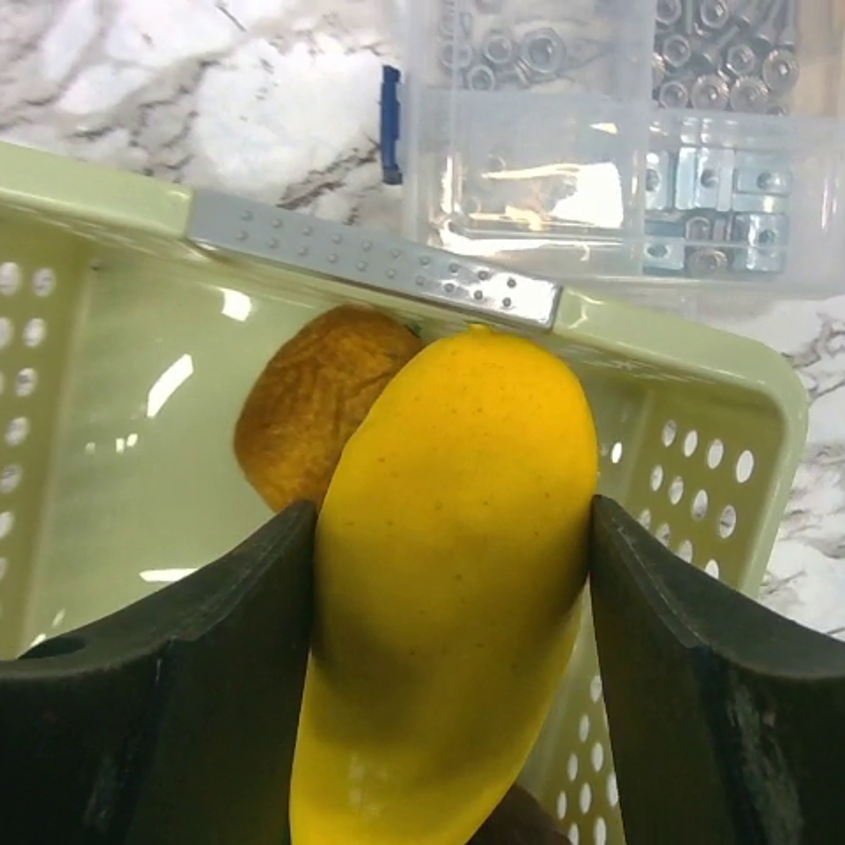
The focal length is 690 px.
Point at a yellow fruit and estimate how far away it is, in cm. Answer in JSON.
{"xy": [453, 546], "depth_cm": 11.8}
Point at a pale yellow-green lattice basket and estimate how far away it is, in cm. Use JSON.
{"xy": [104, 308], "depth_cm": 21.9}
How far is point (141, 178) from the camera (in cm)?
14.0
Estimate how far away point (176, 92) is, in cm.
21.5
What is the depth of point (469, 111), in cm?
18.5
